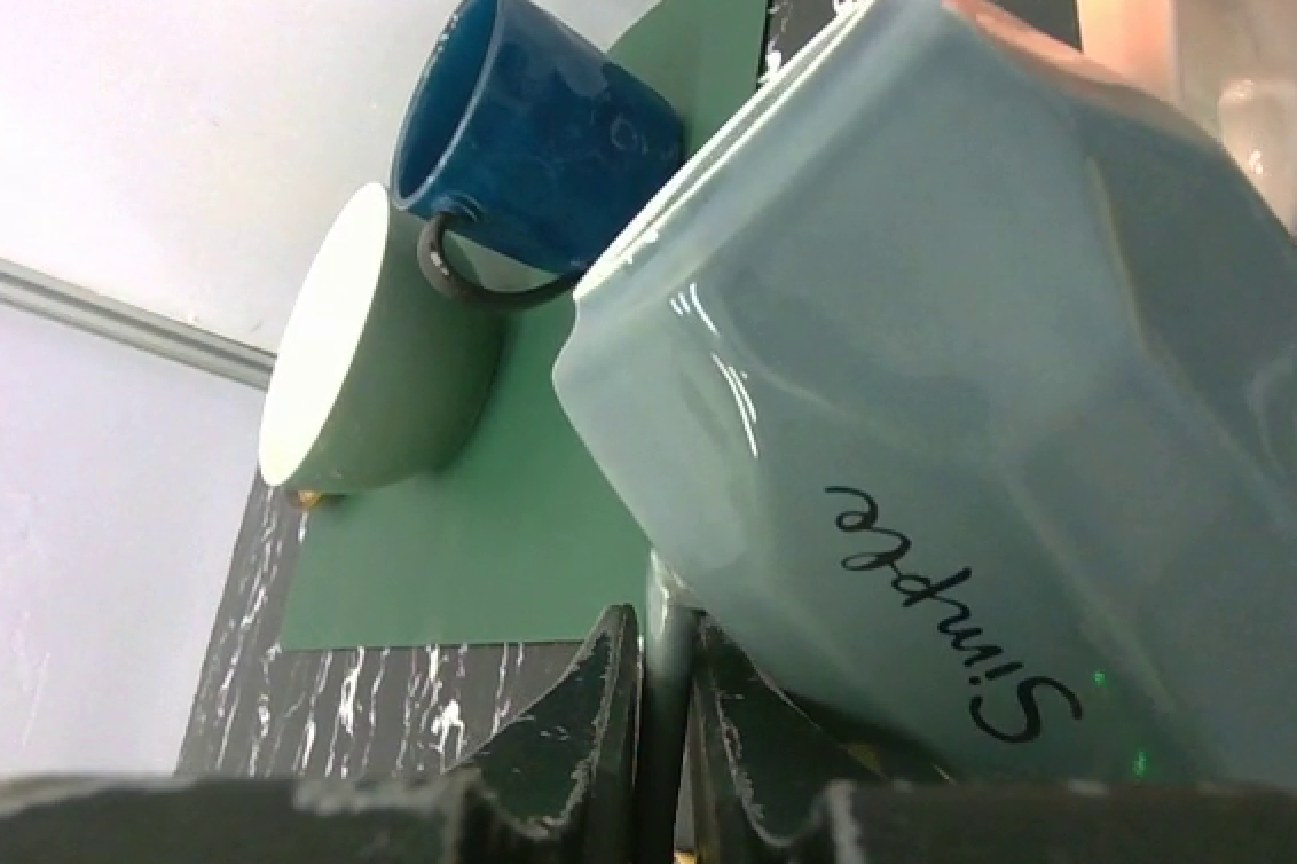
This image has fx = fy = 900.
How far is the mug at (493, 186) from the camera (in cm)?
32.8
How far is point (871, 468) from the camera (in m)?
0.087
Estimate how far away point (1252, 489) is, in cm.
8.7
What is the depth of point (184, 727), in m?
0.809
